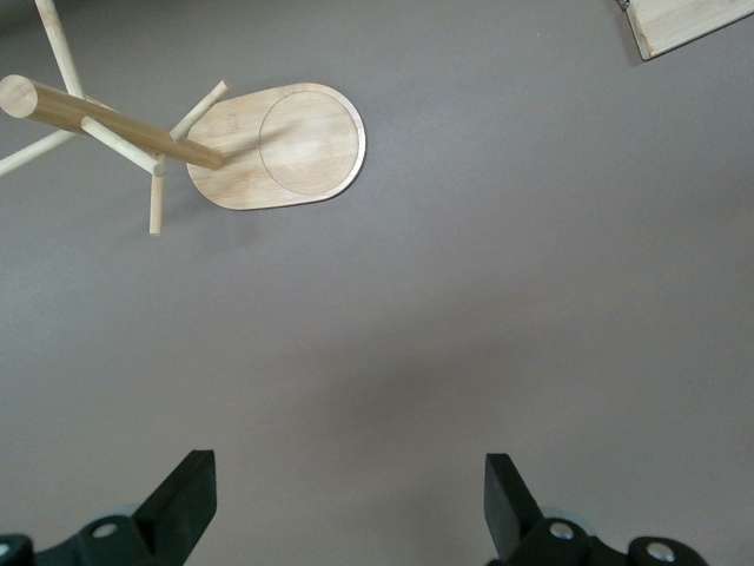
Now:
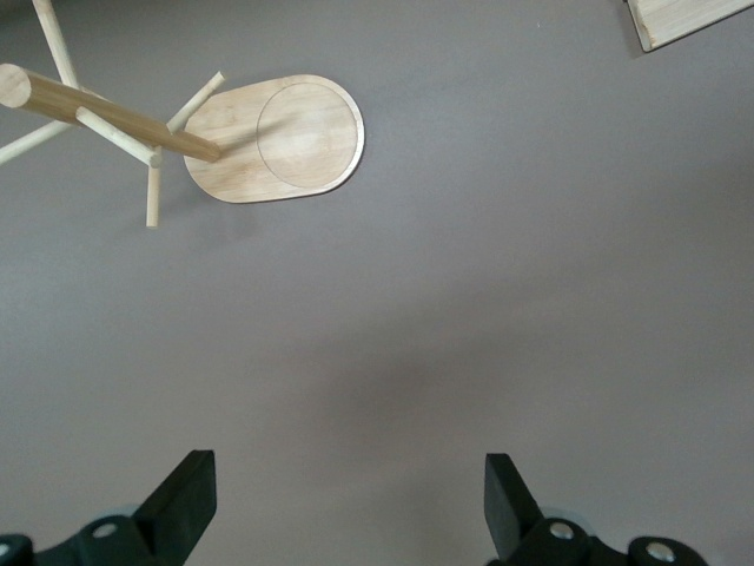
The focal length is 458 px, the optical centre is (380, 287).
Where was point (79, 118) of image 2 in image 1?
[84, 127]
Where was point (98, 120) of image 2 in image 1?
[103, 130]
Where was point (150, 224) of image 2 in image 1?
[153, 231]
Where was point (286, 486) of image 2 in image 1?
[288, 492]
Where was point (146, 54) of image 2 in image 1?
[150, 63]
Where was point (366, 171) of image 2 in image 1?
[368, 178]
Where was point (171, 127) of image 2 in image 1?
[174, 136]
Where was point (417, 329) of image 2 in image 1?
[418, 335]
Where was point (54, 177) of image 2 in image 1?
[58, 184]
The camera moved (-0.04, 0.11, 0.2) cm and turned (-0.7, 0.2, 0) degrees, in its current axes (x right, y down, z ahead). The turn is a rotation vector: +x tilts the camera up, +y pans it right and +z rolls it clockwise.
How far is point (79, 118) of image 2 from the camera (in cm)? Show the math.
Match in image 1: (84, 127)
Lens distortion: small
Corrected for the turn = (84, 127) rotated by (0.7, -0.2, 0) degrees = (80, 120)
Shift in y = 120 − 118 = 2 px, too small to triangulate
Estimated depth ≈ 30.2 cm
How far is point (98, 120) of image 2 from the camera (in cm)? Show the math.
Match in image 1: (103, 130)
Lens distortion: small
Corrected for the turn = (103, 130) rotated by (0.7, -0.2, 0) degrees = (100, 123)
Shift in y = 123 − 120 = 3 px, too small to triangulate
Estimated depth ≈ 30.2 cm
